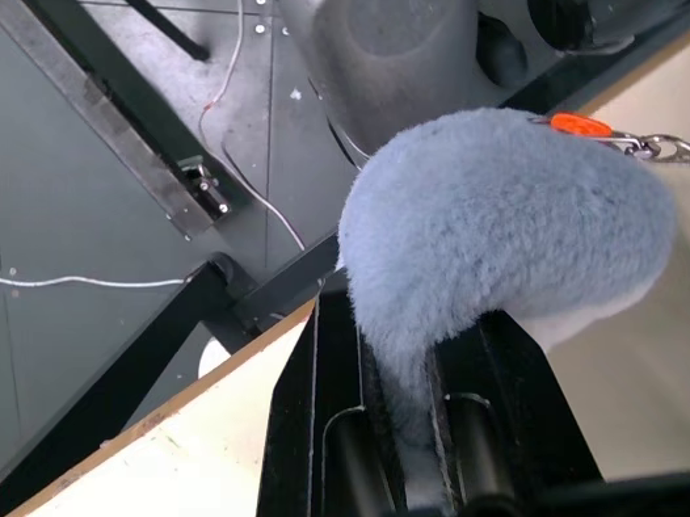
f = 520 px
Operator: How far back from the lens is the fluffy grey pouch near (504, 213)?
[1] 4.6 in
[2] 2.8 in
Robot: [2] 2.8 in
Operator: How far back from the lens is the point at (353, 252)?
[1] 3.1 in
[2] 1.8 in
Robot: [1] 3.1 in
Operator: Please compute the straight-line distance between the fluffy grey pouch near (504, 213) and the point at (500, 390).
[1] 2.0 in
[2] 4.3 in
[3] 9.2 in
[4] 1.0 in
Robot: [4] 1.0 in
